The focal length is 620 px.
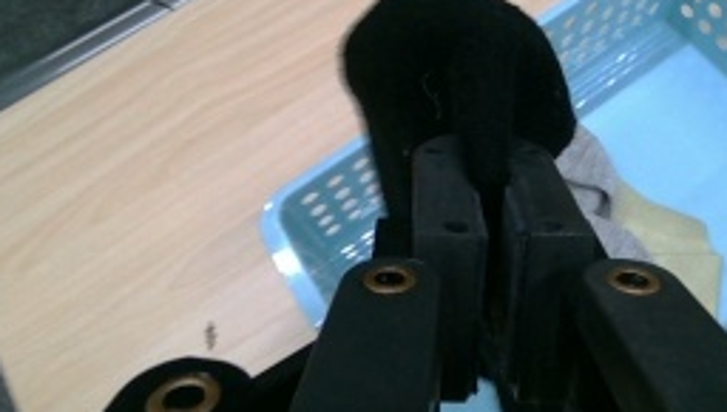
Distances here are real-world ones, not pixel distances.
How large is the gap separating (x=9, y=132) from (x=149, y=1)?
947mm

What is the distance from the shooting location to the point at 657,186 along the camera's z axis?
0.345 metres

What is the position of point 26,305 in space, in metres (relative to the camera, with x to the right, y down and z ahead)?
(-0.199, 0.059, 0.395)

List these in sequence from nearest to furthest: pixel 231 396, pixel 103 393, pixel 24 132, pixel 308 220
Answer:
pixel 231 396 < pixel 308 220 < pixel 103 393 < pixel 24 132

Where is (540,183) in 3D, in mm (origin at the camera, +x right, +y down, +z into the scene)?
(29, -4, 96)

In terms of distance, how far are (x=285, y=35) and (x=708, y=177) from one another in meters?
0.288

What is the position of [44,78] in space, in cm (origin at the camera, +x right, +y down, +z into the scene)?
(-61.5, -25.0, 126.6)

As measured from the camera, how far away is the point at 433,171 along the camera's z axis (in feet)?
0.332

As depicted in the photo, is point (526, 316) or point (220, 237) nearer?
point (526, 316)

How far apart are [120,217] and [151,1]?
1021 millimetres

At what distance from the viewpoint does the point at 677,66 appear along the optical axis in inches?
14.42

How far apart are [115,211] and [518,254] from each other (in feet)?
1.203

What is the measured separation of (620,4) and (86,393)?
1.230ft

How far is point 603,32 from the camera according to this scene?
0.349 meters

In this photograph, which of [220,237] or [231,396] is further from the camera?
[220,237]

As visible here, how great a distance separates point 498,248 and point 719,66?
342 mm

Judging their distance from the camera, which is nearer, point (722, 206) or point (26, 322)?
point (722, 206)

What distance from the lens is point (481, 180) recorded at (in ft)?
0.318

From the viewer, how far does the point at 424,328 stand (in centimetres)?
6.8

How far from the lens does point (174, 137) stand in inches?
16.39

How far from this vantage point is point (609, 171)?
32.5 centimetres

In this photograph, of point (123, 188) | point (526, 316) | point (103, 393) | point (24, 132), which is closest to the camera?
point (526, 316)

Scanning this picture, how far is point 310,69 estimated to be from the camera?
0.416 metres
